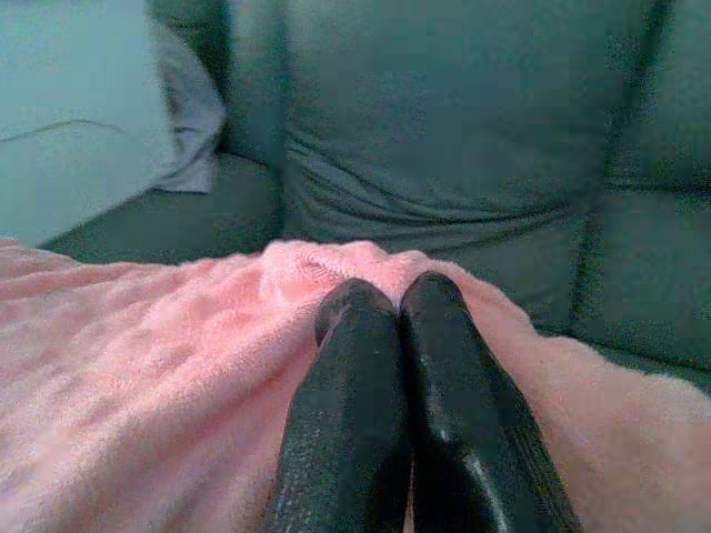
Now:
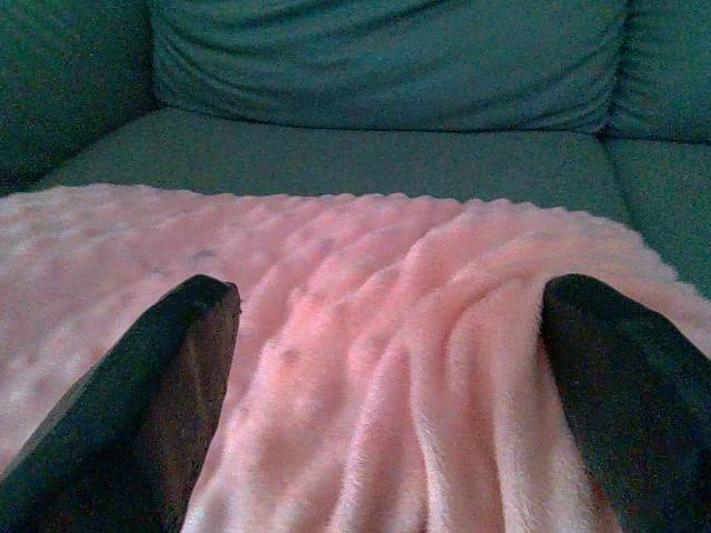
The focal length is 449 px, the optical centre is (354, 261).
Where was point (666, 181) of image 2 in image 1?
hidden
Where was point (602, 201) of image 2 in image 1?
hidden
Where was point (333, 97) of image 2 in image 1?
hidden
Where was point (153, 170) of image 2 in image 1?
hidden
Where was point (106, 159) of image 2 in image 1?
hidden
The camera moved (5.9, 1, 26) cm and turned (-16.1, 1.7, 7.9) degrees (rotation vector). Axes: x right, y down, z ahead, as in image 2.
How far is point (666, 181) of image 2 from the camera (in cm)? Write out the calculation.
Same point in image 1: hidden, so can't triangulate
Depth ≈ 36.9 cm
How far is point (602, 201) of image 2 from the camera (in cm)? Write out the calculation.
Same point in image 1: hidden, so can't triangulate
Depth ≈ 34.1 cm
